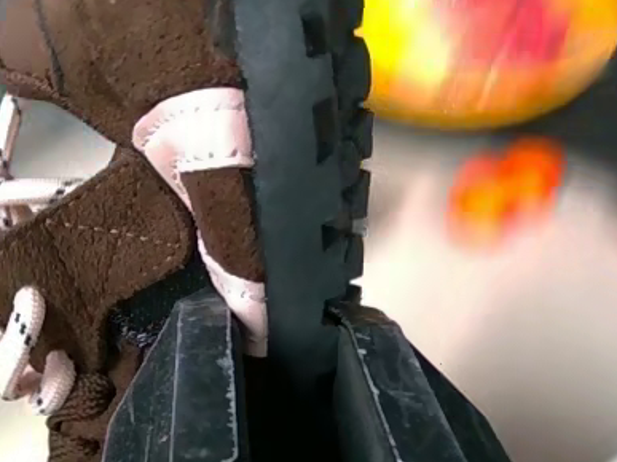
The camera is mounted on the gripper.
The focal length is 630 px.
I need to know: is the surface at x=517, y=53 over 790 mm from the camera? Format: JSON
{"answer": false}
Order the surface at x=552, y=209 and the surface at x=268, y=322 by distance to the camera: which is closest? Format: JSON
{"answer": "surface at x=268, y=322"}
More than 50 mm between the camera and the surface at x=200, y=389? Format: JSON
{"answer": true}
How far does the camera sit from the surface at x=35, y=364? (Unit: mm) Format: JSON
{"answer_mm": 112}
